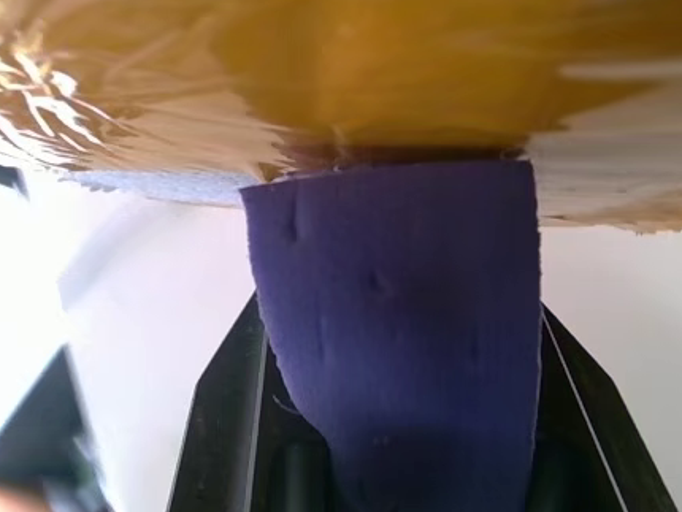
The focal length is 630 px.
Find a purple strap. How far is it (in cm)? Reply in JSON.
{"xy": [397, 273], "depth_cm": 5.7}
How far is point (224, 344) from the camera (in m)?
0.069
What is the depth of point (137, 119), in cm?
6.3
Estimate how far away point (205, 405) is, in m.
0.065
